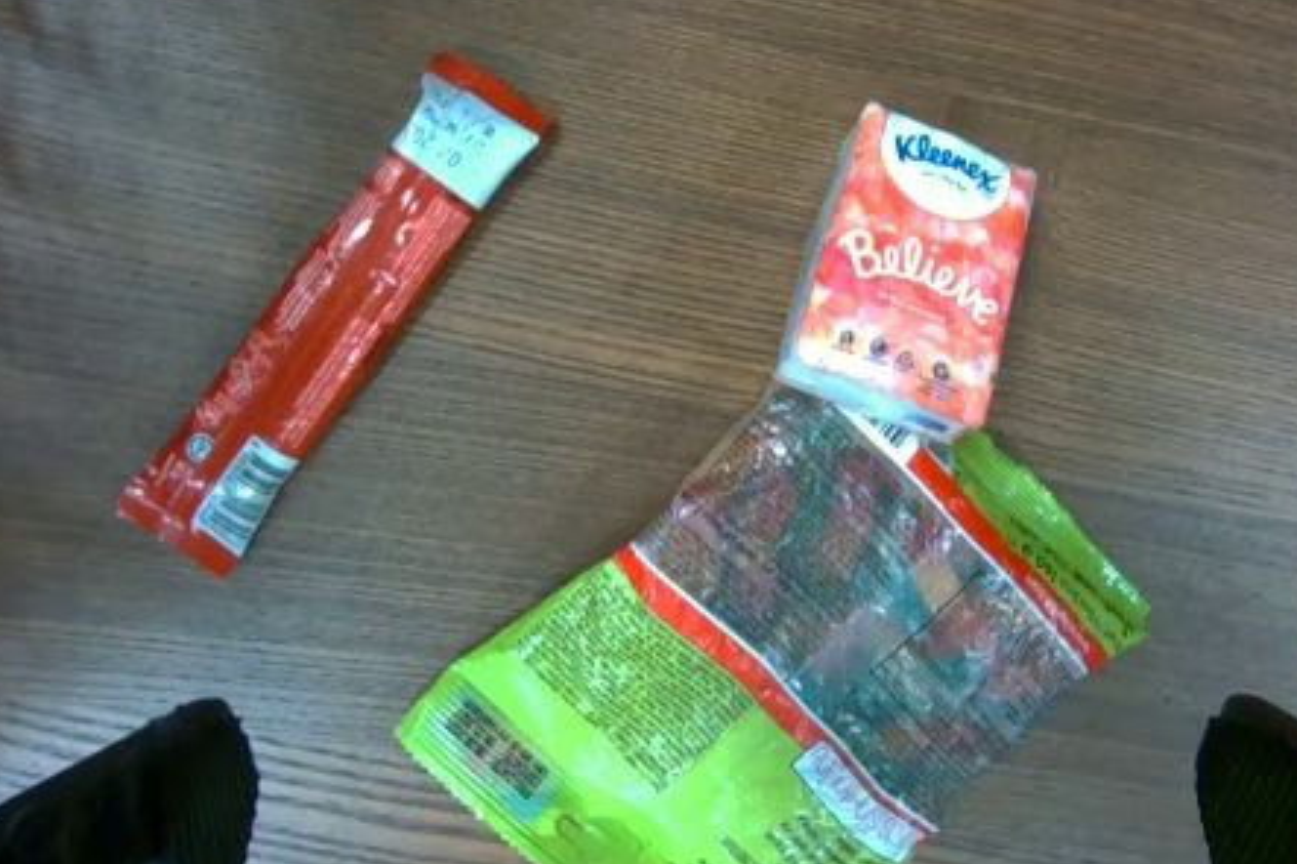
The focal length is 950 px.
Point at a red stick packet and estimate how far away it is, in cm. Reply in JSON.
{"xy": [197, 496], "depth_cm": 25.1}
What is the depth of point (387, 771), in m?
0.273
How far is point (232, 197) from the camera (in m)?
0.251
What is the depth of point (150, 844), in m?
0.080
